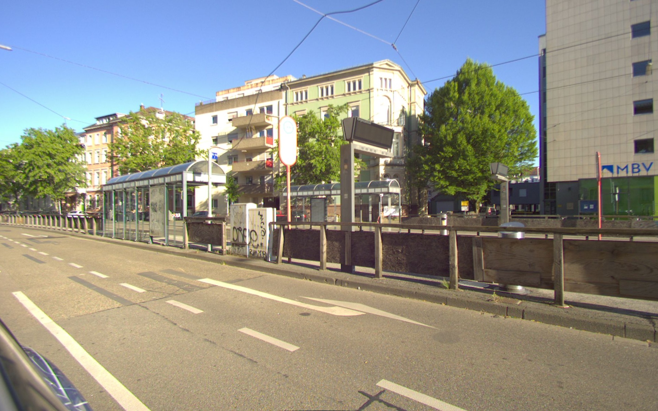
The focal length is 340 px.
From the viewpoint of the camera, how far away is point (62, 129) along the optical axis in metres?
56.8

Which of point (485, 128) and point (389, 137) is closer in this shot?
point (389, 137)

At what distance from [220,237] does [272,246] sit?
6.60 feet

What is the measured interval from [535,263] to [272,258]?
588cm

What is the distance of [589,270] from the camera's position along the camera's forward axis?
4.42 m

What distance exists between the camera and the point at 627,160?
2984 centimetres

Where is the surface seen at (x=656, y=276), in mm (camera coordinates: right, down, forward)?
(3917, 825, 4032)

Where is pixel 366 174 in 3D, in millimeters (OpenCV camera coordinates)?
(4426, -3072, 35931)

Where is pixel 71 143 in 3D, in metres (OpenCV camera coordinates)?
(-41.74, -9.82, 56.55)

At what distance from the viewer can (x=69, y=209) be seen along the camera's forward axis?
2508 inches

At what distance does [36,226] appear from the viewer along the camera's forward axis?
2733cm

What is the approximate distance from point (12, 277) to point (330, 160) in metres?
24.1

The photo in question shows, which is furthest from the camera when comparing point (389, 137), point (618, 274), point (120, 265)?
point (120, 265)

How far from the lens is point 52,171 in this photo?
53.5 meters

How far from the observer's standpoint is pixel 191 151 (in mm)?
50188

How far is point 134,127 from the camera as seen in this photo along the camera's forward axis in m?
41.4

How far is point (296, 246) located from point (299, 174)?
3207 cm

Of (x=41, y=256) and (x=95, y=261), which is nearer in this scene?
(x=95, y=261)

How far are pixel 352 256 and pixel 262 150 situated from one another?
3710 cm

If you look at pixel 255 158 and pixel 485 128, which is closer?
pixel 485 128

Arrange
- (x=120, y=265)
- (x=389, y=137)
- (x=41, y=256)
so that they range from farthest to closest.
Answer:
(x=41, y=256), (x=120, y=265), (x=389, y=137)

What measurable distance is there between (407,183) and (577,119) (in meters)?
17.0

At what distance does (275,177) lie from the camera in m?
41.3
